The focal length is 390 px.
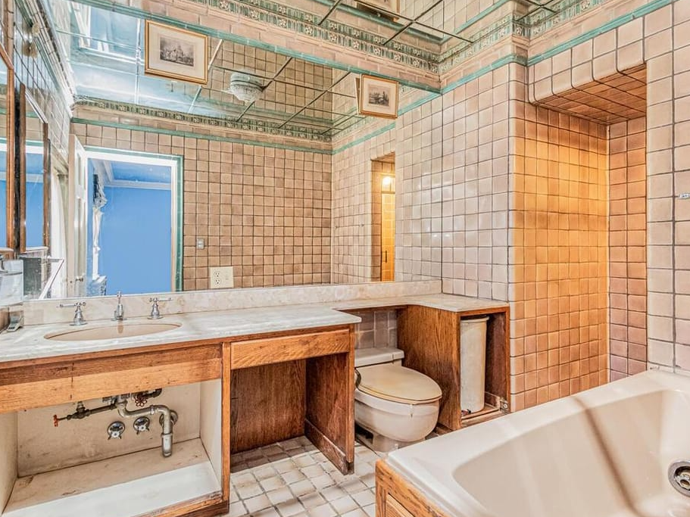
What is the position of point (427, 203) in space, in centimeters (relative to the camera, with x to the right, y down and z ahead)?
(55, -36, 256)

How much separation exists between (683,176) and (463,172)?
1.04 meters

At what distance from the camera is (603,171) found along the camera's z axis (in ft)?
8.07

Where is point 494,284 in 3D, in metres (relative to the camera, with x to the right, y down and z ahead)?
(0.85, 0.14, 2.17)

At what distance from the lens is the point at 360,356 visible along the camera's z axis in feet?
7.23

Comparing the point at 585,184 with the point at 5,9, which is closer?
the point at 5,9

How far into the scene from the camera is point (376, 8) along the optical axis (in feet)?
6.83

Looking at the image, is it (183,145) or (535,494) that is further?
(183,145)

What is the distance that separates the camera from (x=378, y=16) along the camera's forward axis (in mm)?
2199

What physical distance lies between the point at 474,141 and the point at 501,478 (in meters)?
1.84

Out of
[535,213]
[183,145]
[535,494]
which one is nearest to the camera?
[535,494]

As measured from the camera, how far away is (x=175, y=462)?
1.67 meters

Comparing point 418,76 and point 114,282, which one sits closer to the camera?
point 114,282

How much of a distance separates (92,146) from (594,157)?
9.09 feet

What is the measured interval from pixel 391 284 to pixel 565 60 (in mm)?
1512

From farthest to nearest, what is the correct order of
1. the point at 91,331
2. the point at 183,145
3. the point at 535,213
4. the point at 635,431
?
the point at 535,213, the point at 183,145, the point at 91,331, the point at 635,431

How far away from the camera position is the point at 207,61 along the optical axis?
1.81 meters

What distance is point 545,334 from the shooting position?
2236mm

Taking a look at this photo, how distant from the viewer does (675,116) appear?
5.06 feet

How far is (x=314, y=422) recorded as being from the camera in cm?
202

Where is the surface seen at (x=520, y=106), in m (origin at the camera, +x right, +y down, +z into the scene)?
(0.96, -0.83, 2.09)

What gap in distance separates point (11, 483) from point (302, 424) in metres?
1.19

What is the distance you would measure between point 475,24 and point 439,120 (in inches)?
22.2
